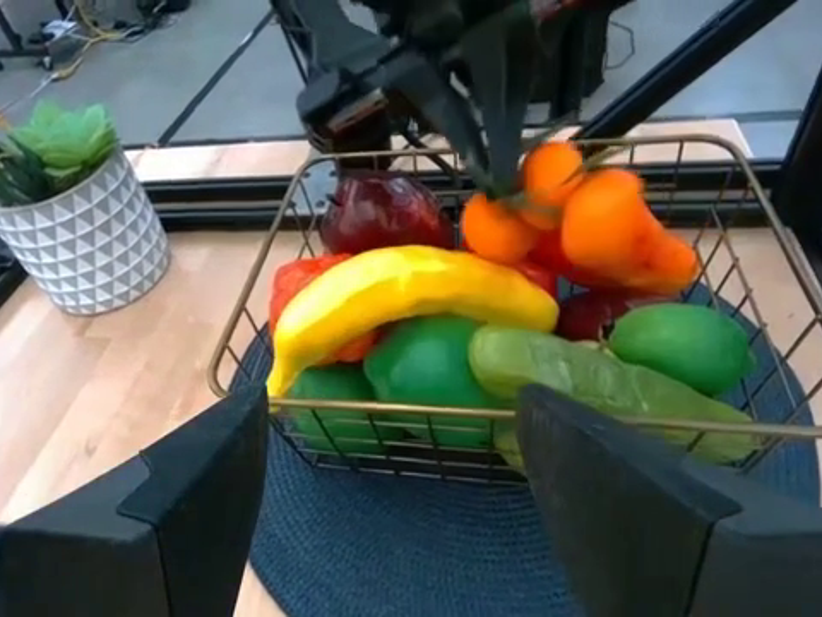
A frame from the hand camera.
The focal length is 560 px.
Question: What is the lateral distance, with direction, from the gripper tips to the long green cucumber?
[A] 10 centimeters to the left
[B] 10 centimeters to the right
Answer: B

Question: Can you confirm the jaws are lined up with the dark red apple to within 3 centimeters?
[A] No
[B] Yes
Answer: B

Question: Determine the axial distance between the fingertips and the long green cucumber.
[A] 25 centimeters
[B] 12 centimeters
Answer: B

